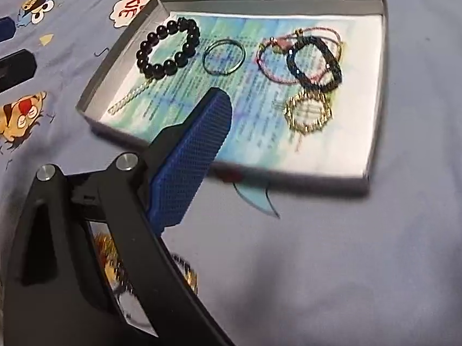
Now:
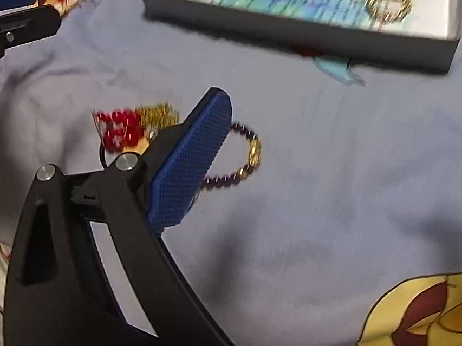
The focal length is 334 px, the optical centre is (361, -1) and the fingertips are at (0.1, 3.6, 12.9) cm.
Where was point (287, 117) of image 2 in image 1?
[214, 252]
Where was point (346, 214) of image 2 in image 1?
out of view
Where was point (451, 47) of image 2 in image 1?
[364, 178]
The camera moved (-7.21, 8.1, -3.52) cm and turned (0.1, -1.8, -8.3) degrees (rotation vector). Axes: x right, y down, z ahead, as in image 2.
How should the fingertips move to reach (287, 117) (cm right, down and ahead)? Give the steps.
Same point in image 1: (214, 252)
Lens distortion: too large to triangulate
Depth by eye: about 20.3 cm
Right of the camera: about -4.7 cm
Down from the camera: about 7.6 cm
Offset = (right, down, depth) - fingertips = (-4.7, 7.6, 20.3) - (0.1, 3.6, 12.9) = (-4.8, 4.0, 7.4) cm
Between the fingers? no
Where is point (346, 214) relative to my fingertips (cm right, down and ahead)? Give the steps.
Same point in image 1: out of view, so can't triangulate
Depth by eye: about 14.9 cm
Right of the camera: about -0.8 cm
Down from the camera: about 11.3 cm
Offset = (right, down, depth) - fingertips = (-0.8, 11.3, 14.9) - (0.1, 3.6, 12.9) = (-0.9, 7.7, 2.0) cm
Between the fingers? no
